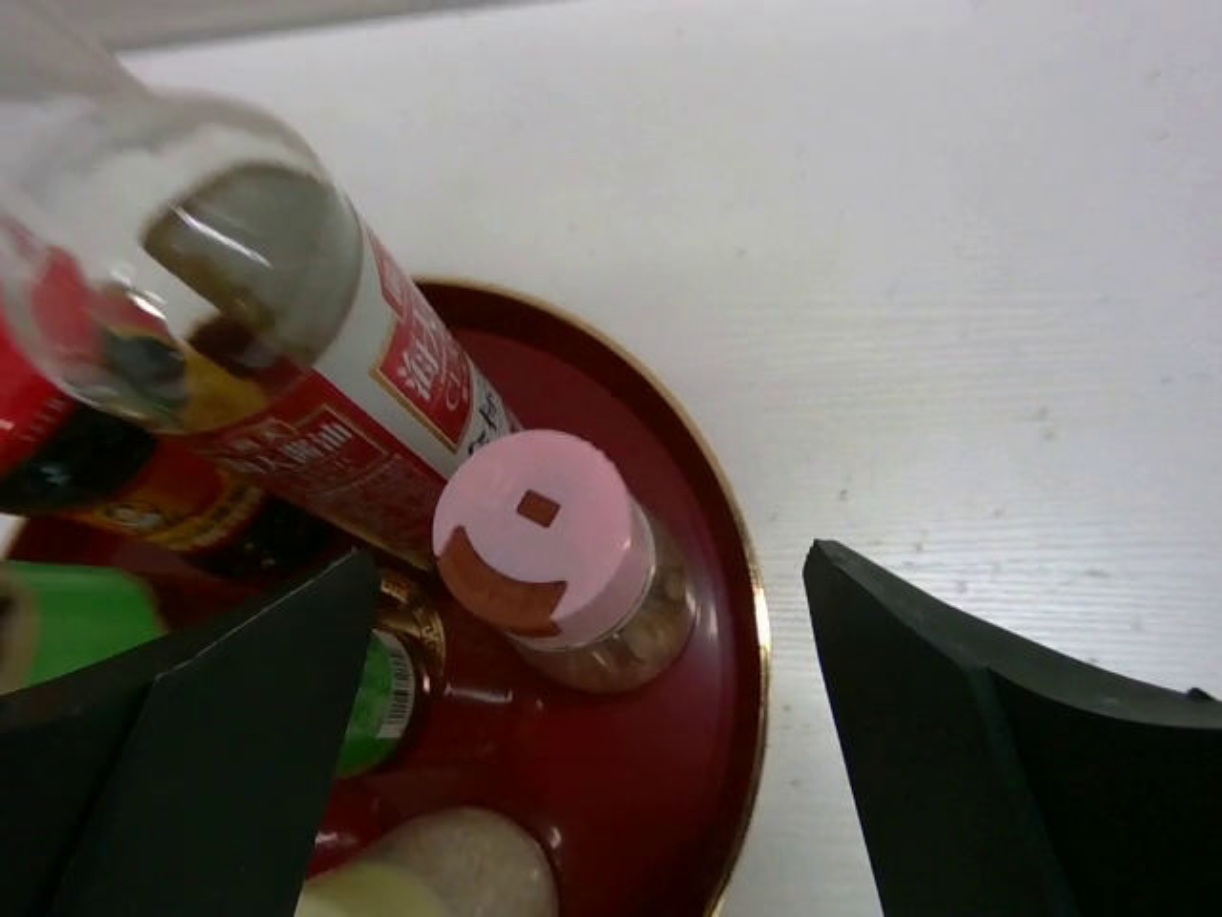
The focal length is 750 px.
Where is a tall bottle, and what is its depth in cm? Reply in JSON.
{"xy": [239, 316], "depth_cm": 12.8}
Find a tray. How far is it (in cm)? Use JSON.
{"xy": [634, 788], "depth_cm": 24.8}
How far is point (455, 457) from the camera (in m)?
0.200
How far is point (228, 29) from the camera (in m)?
0.427
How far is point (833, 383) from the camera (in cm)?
28.9
